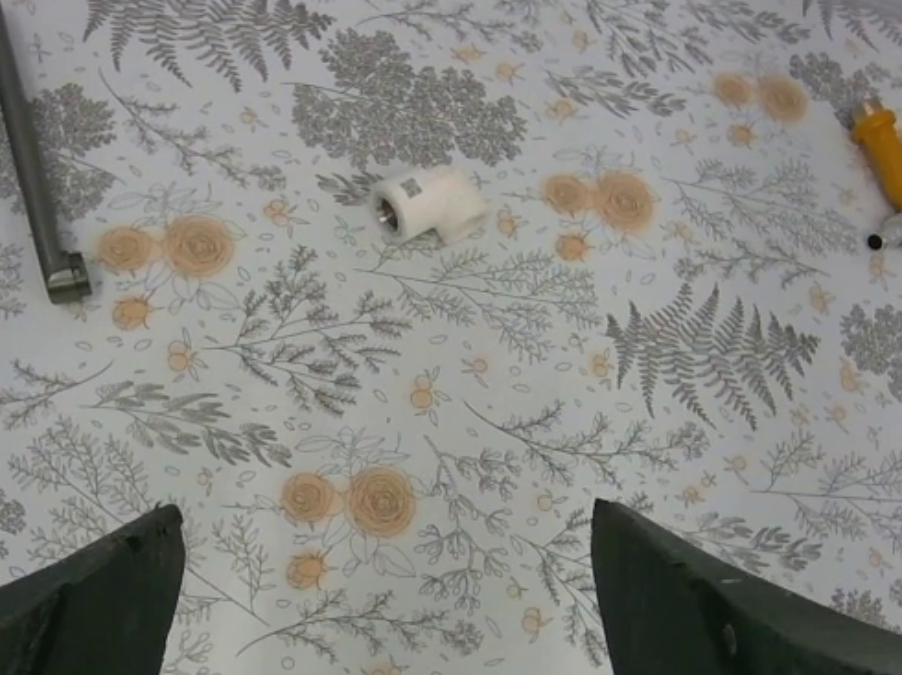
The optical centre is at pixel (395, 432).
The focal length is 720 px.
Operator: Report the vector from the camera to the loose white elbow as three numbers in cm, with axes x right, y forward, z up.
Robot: [1.7, 41.4, 13.1]
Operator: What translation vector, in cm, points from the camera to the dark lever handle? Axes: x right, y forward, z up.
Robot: [-20.3, 38.8, 15.5]
